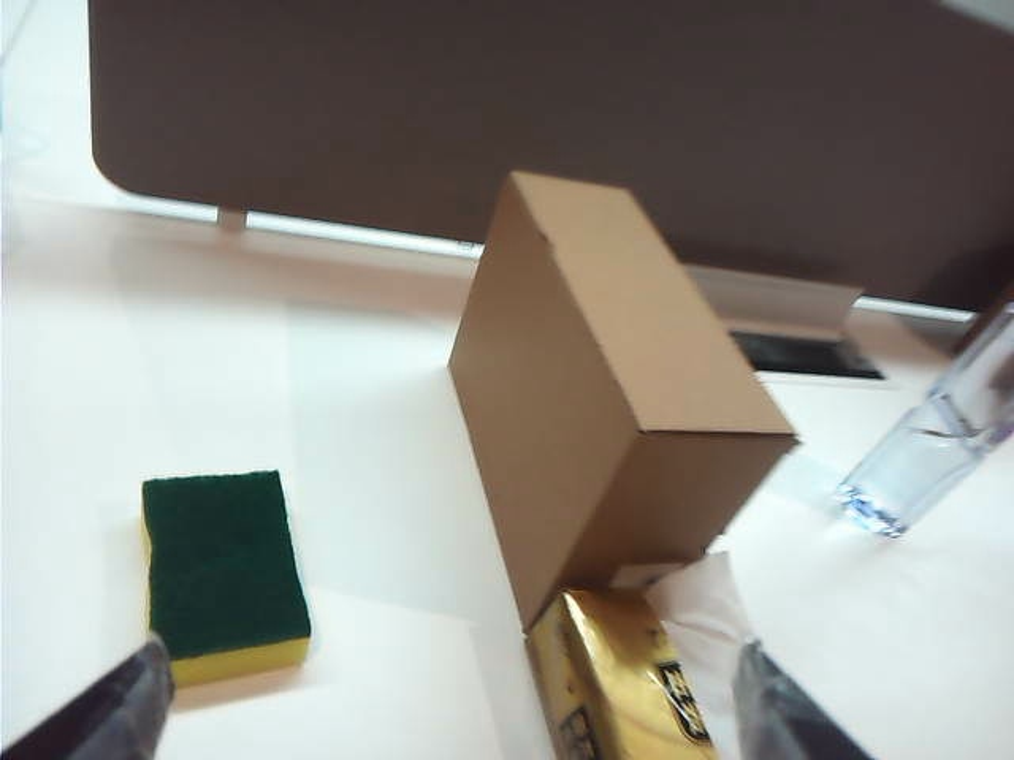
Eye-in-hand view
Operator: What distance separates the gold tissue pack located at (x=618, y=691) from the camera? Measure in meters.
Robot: Approx. 0.345 m
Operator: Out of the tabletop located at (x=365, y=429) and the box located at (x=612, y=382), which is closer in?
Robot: The box
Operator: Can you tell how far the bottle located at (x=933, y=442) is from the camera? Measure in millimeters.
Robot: Approx. 546 mm
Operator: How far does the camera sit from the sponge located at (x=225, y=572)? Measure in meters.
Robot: Approx. 0.355 m
